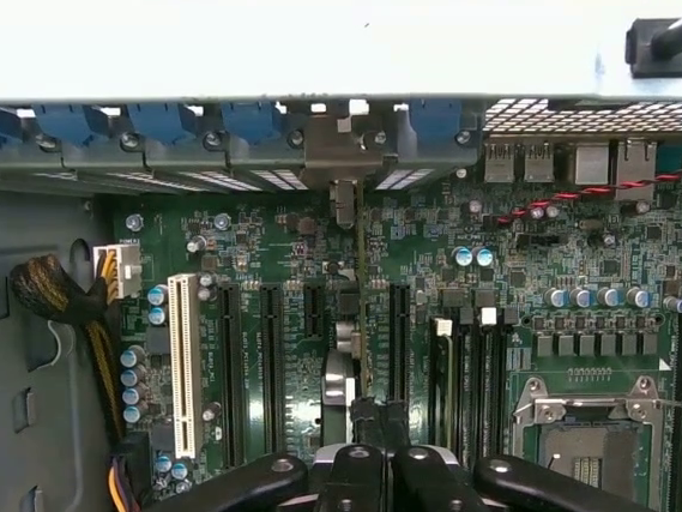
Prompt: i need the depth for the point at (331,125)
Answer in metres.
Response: 0.115 m

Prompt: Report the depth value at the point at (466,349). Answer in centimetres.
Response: 22.8 cm

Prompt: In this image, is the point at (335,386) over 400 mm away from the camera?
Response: No

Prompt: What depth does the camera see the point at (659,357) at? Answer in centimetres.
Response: 23.0 cm

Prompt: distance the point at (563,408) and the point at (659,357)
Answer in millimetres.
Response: 55 mm

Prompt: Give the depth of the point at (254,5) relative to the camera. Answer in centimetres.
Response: 7.3 cm

